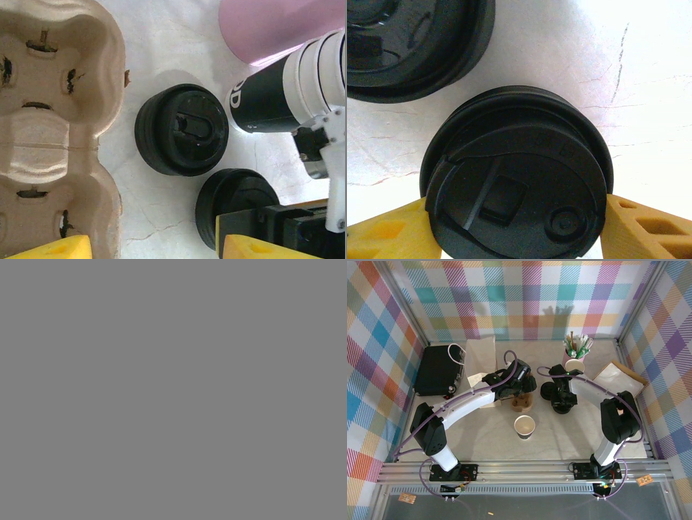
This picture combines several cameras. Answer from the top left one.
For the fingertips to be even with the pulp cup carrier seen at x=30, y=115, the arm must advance 9.6 centimeters.
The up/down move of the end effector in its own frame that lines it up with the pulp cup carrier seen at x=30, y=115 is 1.3 centimeters up.
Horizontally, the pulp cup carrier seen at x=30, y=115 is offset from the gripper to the left.
